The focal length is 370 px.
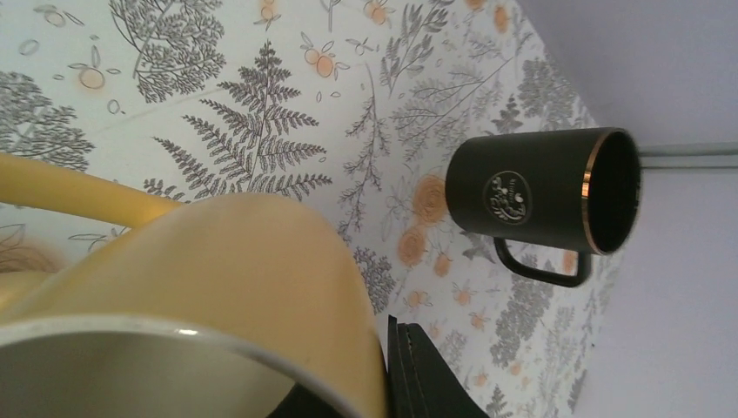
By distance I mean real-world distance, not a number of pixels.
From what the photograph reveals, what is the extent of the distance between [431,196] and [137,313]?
25.6 centimetres

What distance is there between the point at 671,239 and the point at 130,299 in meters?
0.616

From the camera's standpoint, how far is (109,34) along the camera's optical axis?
0.171m

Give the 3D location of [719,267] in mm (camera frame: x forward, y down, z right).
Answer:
(445, 67, 419)

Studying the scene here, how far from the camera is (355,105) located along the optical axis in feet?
0.821

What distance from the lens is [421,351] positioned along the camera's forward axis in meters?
0.075

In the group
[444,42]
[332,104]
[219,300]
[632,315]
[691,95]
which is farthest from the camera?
[632,315]

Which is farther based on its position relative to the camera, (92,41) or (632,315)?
(632,315)

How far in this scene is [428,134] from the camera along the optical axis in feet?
0.952

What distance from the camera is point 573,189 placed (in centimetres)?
21.8

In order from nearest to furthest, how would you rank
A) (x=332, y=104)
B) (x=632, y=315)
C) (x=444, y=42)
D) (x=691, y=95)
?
(x=332, y=104) < (x=444, y=42) < (x=691, y=95) < (x=632, y=315)

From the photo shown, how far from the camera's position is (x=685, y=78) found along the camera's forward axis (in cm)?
40.5

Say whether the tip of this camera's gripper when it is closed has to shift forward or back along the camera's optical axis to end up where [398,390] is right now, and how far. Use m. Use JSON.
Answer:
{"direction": "back", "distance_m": 0.030}

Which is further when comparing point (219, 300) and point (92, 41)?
point (92, 41)

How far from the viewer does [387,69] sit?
262 millimetres

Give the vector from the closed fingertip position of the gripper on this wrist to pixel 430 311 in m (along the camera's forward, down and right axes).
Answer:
(0.215, 0.048, 0.048)

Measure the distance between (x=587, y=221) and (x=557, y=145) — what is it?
0.052 metres

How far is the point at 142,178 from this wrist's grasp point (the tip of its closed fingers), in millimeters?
154

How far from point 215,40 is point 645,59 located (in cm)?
43.9

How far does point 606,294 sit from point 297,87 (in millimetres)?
497

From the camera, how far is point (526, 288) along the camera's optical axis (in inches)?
15.40

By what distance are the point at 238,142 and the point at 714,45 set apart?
17.69 inches

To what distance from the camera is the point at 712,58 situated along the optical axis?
1.217 feet

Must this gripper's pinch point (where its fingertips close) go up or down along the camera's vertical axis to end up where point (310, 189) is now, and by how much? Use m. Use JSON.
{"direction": "up", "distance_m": 0.048}

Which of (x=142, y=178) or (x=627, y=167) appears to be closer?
(x=142, y=178)

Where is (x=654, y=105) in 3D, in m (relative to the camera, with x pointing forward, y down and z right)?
(0.458, -0.132, 0.351)

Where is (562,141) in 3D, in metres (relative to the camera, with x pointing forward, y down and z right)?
(0.236, -0.045, 0.122)
